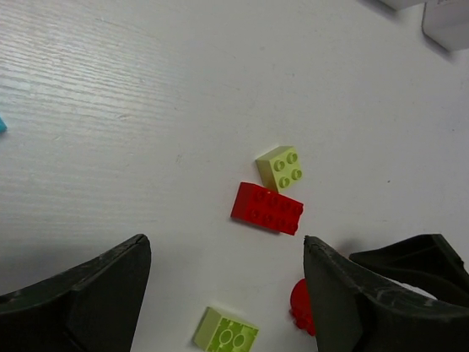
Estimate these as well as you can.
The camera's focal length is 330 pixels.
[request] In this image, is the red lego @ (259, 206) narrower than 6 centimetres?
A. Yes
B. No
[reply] A
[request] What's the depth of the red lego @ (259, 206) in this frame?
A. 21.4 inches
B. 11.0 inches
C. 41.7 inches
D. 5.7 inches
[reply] B
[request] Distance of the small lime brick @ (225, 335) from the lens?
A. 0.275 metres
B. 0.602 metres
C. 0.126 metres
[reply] A
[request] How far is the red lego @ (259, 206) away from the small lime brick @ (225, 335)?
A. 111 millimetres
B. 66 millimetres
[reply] A
